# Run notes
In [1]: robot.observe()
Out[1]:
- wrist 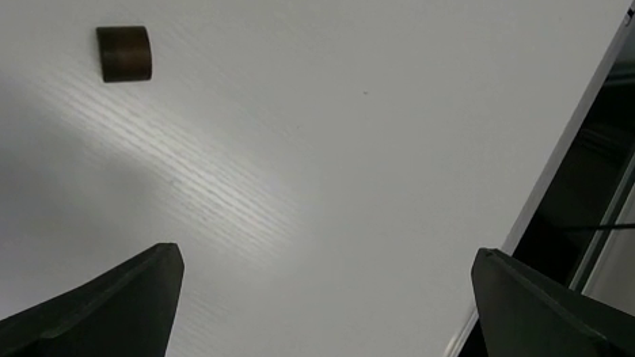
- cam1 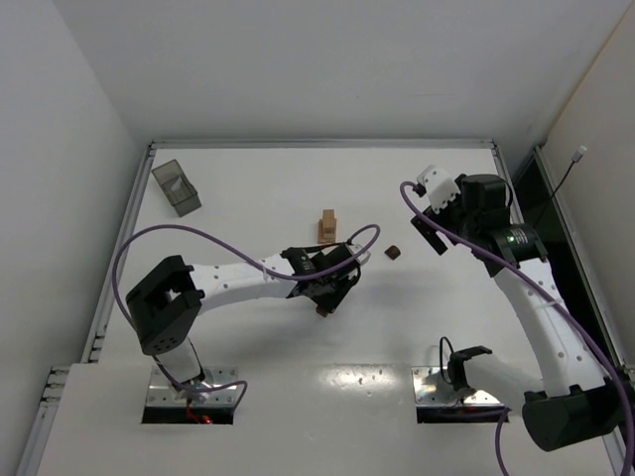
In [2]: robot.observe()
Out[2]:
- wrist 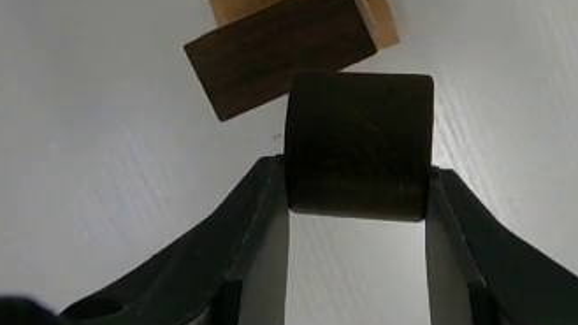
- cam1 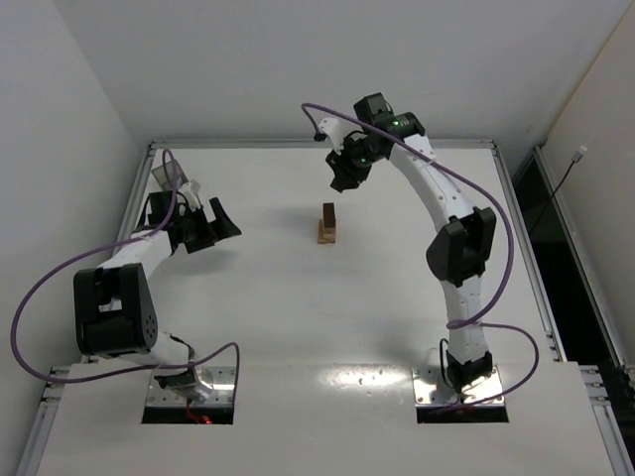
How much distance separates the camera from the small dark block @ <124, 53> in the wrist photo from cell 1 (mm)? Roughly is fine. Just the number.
331

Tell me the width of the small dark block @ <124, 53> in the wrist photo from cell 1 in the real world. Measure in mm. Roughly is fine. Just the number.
31

